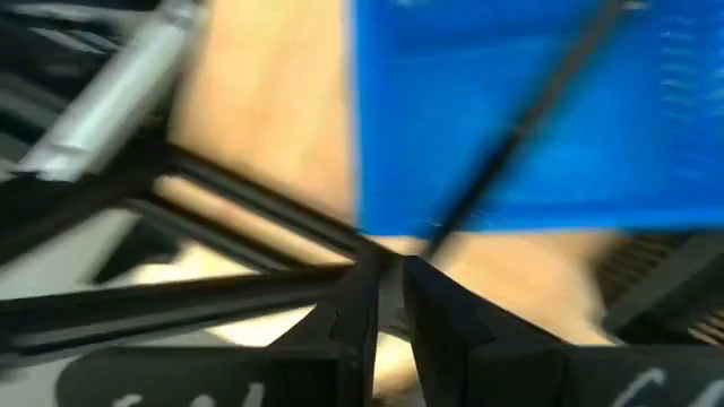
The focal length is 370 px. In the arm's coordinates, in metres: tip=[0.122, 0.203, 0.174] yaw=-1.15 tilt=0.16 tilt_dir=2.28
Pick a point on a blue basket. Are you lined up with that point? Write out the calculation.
Blue basket: pixel (619, 165)
Going straight down, the gripper lands at: (412, 143)
Gap right in the image ≈ 0.131 m
Gap up in the image ≈ -0.007 m
Image right, in the arm's axes = (cos(yaw), sin(yaw)) = (cos(-1.15), sin(-1.15)) = (0.408, -0.913)
Image up, in the arm's axes = (-sin(yaw), cos(yaw)) = (0.913, 0.408)
Move = gap right × image right + gap up × image up = 0.131 × (0.408, -0.913) + (-0.007) × (0.913, 0.408) = (0.047, -0.122) m
New position = tip + move = (0.122, 0.203) + (0.047, -0.122) = (0.169, 0.081) m
Distance to move = √(0.047² + (-0.122)²) = 0.131 m
Lined up (within 0.02 m)? 0.131 ≥ 0.02, so no
